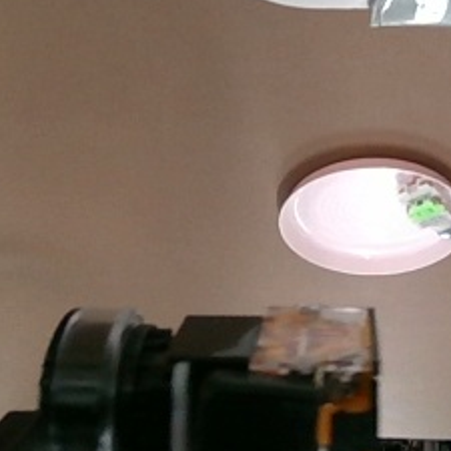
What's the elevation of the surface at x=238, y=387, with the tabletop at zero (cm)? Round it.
37 cm.
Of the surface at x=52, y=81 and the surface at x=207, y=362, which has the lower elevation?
The surface at x=52, y=81.
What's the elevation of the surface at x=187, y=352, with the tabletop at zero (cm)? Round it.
36 cm.
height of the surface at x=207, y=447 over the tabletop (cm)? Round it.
38 cm.
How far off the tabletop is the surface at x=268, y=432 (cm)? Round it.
38 cm.
